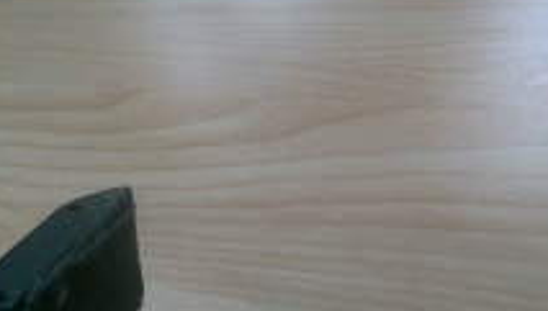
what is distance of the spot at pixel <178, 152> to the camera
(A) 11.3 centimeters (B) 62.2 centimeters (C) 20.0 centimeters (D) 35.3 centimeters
C
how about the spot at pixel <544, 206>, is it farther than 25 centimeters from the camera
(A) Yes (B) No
B
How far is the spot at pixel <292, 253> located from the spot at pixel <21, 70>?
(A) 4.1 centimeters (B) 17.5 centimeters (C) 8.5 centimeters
B
